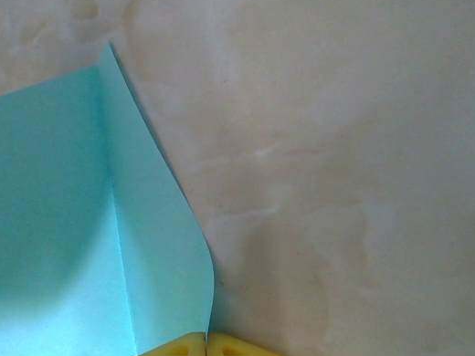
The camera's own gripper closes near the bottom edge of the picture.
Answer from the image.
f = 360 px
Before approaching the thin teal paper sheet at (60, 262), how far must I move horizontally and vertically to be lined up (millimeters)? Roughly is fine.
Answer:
That's 45 millimeters to the left and 10 millimeters up.
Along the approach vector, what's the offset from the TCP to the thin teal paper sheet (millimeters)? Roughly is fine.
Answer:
27 millimeters from the fingertips.
